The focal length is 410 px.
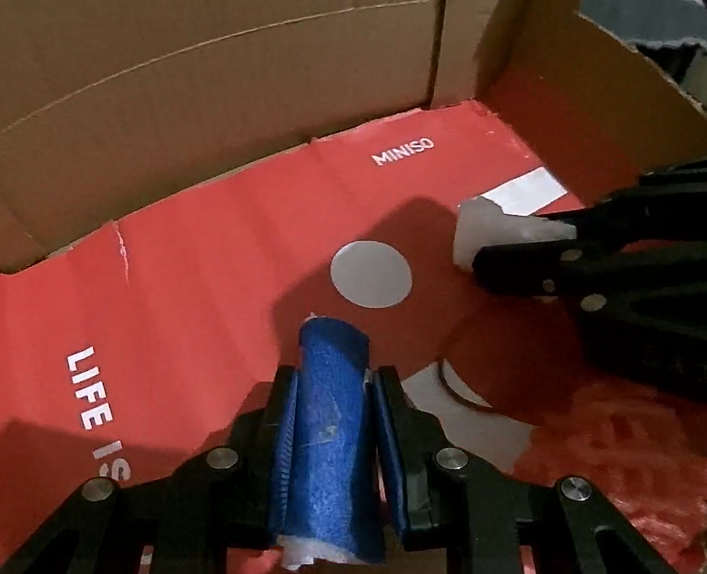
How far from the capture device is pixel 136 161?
0.146 meters

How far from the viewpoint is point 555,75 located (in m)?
0.190

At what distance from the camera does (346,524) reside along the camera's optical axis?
8.6cm

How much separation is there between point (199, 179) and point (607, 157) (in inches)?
8.14

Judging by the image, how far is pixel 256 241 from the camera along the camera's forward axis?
16.1 cm

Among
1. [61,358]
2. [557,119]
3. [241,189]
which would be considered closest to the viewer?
[61,358]

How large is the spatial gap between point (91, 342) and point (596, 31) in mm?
272

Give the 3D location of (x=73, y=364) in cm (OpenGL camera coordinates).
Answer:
(-10.6, -3.1, -12.9)

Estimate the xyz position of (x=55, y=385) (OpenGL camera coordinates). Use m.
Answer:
(-0.112, -0.039, -0.123)

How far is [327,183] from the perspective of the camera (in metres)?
0.179

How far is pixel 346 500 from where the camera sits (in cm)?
8.9

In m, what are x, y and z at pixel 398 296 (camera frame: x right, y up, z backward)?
(0.017, -0.004, -0.154)

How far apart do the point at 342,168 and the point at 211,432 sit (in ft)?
0.413

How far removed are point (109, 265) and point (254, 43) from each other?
10.7 cm

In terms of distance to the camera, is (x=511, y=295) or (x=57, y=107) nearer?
(x=57, y=107)

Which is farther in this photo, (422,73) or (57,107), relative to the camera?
(422,73)

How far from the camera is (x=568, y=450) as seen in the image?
0.086m

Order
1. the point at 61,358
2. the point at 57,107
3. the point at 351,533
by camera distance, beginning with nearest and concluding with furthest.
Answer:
the point at 351,533 < the point at 57,107 < the point at 61,358

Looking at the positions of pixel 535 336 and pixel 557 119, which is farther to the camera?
pixel 557 119

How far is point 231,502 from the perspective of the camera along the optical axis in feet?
0.226

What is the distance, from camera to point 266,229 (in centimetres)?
16.4

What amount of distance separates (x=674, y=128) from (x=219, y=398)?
0.228m

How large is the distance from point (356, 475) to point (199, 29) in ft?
0.487
